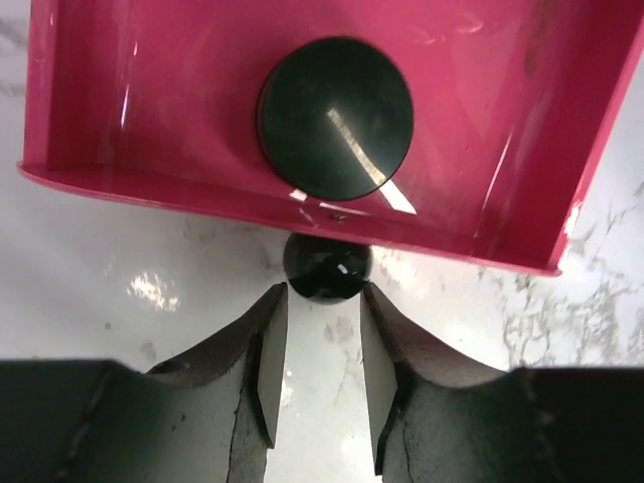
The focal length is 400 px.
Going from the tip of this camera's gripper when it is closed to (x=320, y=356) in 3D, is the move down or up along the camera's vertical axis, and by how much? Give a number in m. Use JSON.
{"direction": "down", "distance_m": 0.031}

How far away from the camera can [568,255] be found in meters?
0.198

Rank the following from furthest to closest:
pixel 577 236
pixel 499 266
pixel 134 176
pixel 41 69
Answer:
pixel 577 236, pixel 499 266, pixel 134 176, pixel 41 69

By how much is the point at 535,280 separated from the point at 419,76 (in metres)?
0.116

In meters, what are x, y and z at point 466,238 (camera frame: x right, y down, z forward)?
(0.059, -0.002, 0.168)

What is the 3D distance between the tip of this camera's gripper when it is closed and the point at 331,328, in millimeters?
27

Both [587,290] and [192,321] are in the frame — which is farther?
[587,290]

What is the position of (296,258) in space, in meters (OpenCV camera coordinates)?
(-0.011, 0.005, 0.139)

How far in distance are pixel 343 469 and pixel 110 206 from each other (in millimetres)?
155

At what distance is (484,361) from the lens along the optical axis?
0.647 ft

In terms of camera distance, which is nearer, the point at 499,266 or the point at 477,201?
the point at 499,266

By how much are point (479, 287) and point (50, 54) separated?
0.184 meters

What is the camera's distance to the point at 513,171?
167mm

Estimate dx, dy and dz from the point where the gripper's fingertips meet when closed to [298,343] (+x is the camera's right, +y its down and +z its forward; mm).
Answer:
(-11, 24, 17)

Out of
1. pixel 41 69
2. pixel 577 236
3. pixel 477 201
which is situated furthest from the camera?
pixel 577 236

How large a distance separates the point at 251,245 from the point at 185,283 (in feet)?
0.093

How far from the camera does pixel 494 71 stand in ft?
0.512

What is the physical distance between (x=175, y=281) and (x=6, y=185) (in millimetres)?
61

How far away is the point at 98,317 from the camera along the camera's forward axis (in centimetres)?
14.2

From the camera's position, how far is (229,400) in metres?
0.061

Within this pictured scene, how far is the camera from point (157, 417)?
0.041m

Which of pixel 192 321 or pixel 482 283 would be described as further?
pixel 482 283

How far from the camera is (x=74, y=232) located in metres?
0.135

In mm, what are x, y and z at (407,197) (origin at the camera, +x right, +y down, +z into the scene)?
(32, -18, 161)

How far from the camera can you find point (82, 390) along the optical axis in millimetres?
32

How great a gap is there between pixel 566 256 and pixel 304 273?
14.2 cm

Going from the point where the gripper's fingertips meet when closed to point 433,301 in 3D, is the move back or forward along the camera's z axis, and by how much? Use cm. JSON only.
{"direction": "forward", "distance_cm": 3.2}
